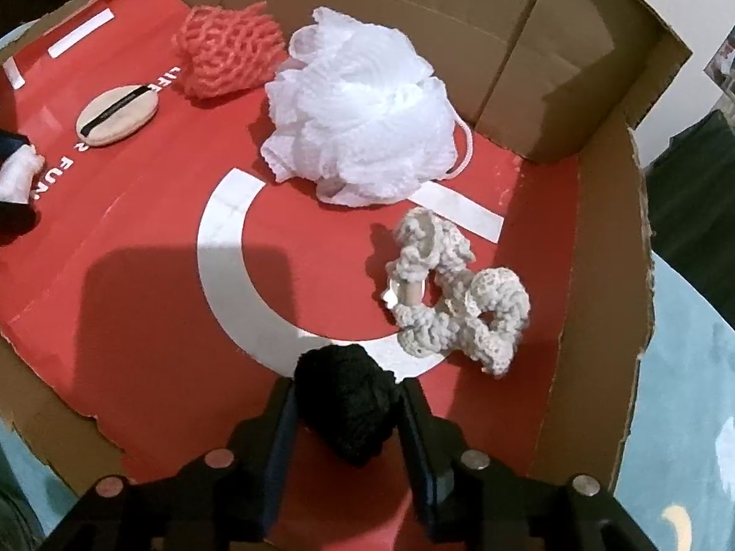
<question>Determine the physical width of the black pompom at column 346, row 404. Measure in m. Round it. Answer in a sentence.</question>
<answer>The span of the black pompom at column 346, row 404 from edge to edge is 0.04 metres.</answer>
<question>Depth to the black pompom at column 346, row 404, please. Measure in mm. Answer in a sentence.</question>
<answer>The black pompom at column 346, row 404 has a depth from the camera of 102 millimetres.</answer>
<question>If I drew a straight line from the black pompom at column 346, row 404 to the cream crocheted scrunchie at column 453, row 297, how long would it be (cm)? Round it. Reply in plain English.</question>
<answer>Straight-line distance, the black pompom at column 346, row 404 to the cream crocheted scrunchie at column 453, row 297: 7 centimetres.</answer>
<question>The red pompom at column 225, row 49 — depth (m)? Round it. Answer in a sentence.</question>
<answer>The red pompom at column 225, row 49 has a depth from the camera of 0.16 metres.</answer>
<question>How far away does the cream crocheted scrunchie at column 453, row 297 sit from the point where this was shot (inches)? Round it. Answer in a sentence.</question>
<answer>The camera sees the cream crocheted scrunchie at column 453, row 297 at a depth of 6 inches.</answer>
